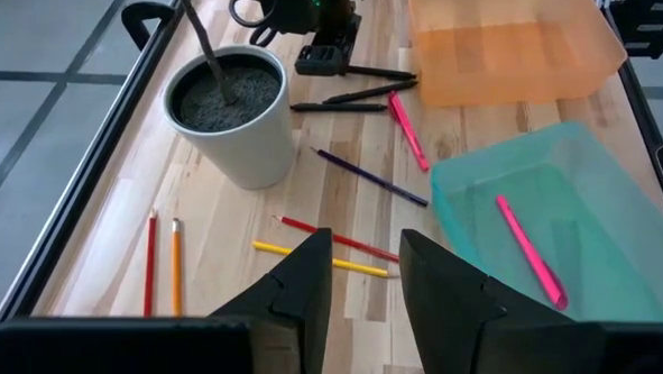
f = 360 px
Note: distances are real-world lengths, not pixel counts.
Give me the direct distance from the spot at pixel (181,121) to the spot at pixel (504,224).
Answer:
0.380 m
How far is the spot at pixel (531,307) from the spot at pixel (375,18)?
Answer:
0.651 m
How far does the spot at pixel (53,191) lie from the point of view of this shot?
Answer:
1.665 m
